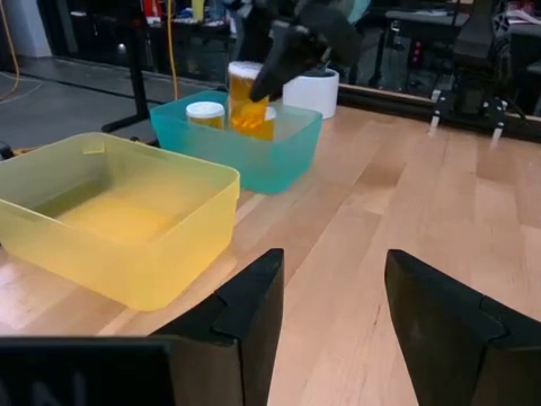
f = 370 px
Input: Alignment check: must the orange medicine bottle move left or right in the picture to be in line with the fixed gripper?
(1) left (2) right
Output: 2
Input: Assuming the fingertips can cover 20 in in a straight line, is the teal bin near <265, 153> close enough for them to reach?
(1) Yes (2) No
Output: 1
